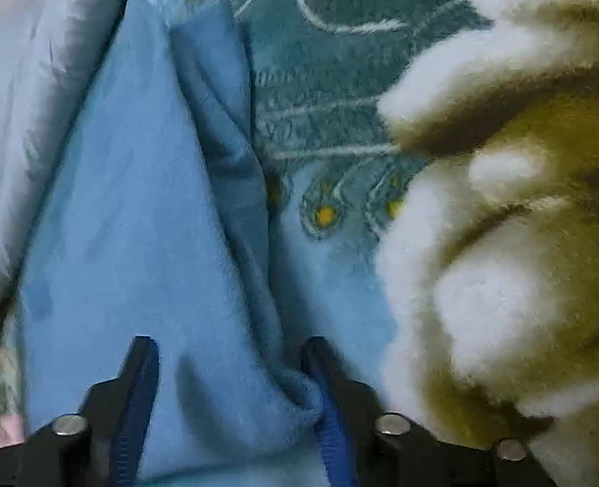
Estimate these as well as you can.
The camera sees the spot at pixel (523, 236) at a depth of 8.6 centimeters.
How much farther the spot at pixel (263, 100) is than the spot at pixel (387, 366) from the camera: 6.2 centimeters.
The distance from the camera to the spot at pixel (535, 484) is 6.3 centimeters.
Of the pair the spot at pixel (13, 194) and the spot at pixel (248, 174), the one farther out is the spot at pixel (13, 194).
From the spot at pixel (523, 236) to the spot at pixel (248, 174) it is 10.3 centimeters.
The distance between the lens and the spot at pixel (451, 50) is 10.4 centimeters.
